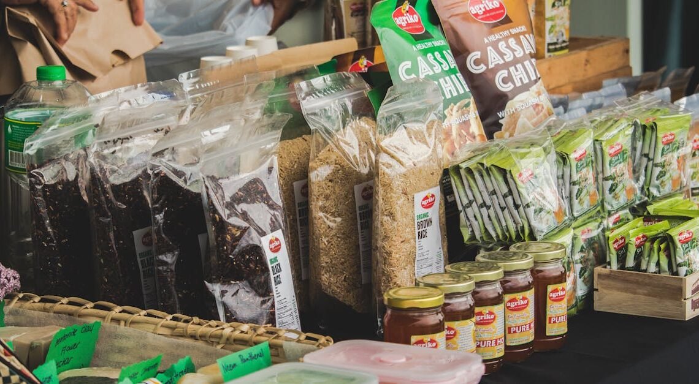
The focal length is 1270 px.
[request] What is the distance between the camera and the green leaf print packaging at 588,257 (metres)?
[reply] 1.52 meters
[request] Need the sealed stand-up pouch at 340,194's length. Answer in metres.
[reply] 0.28 meters
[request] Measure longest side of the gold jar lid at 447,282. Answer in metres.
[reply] 0.06 meters
